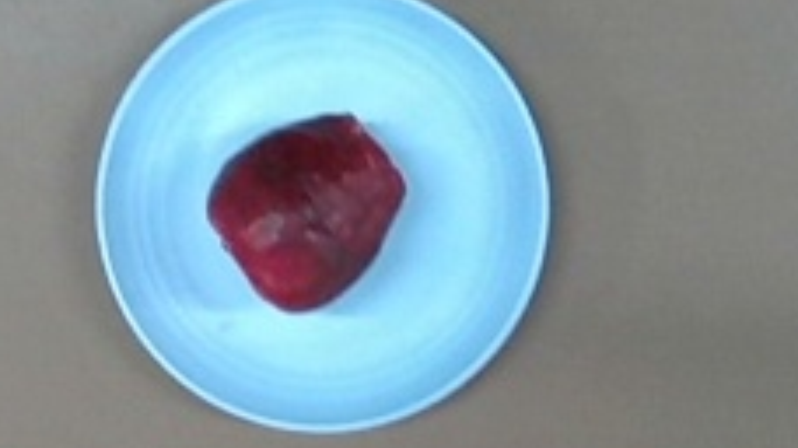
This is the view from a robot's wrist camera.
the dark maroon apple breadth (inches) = 3
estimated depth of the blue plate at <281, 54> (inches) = 24
